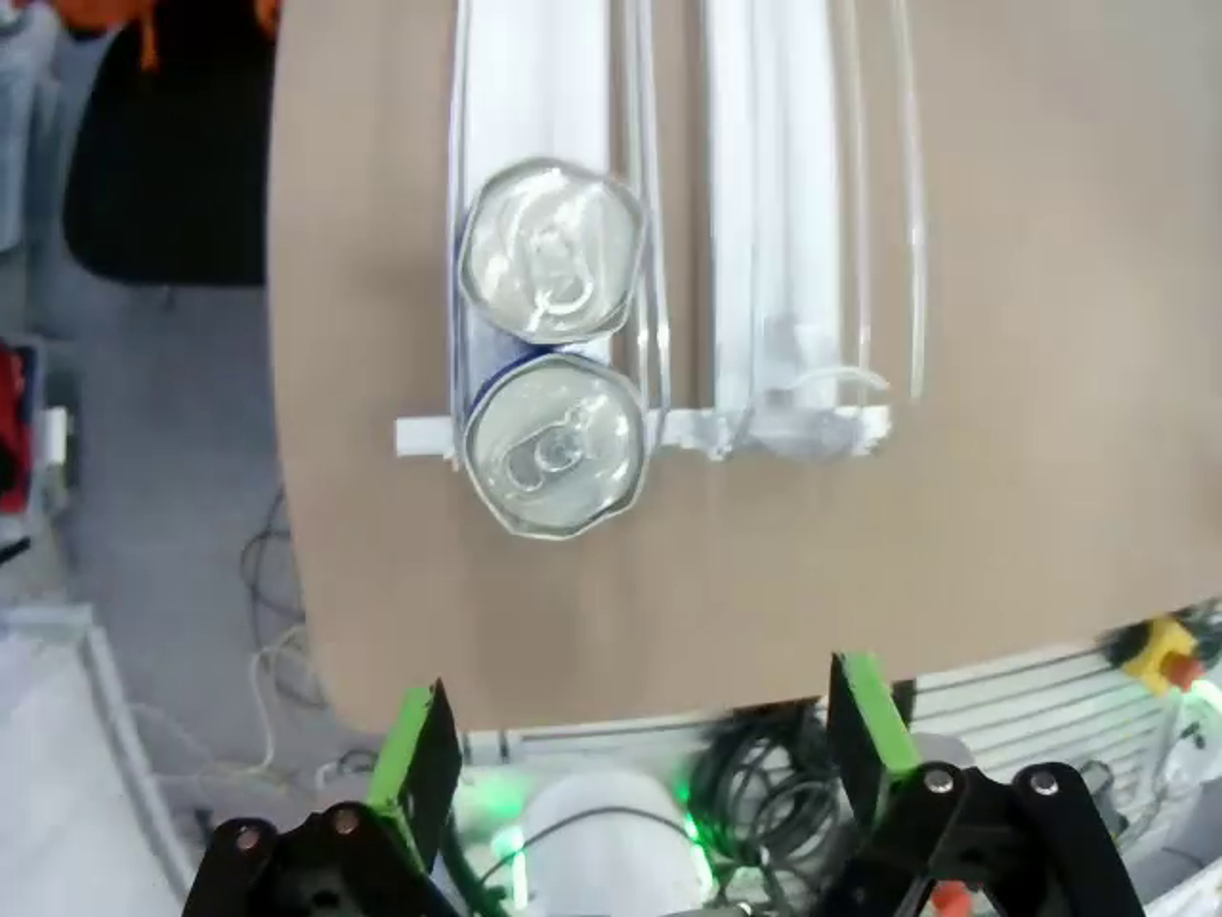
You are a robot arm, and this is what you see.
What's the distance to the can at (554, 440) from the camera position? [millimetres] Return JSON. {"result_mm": 187}
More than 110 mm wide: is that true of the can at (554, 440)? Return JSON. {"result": false}
